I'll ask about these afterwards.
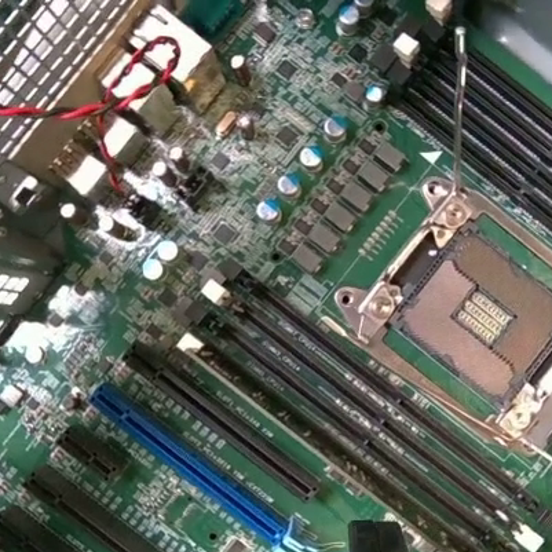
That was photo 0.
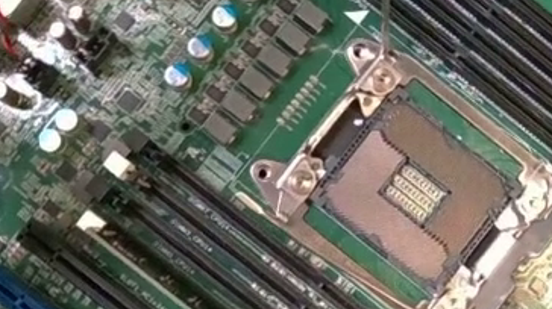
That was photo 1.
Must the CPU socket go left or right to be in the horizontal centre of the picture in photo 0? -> Left
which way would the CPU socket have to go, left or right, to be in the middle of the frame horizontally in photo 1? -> Left
